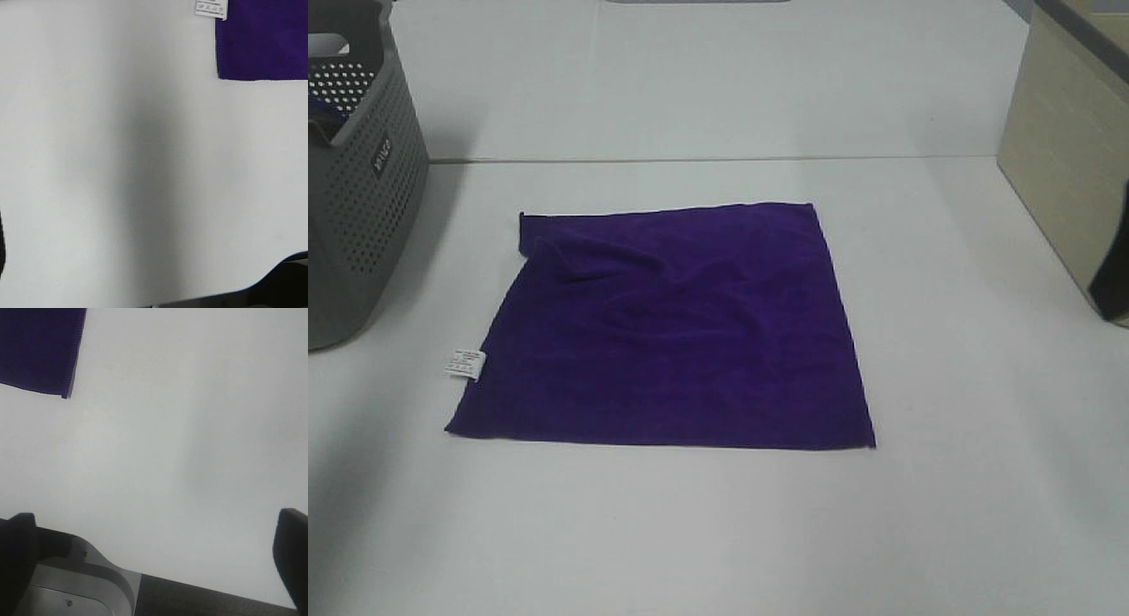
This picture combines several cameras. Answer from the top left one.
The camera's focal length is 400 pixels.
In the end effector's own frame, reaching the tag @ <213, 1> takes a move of 4.7 centimetres right, 5.1 centimetres up and 26.5 centimetres forward.
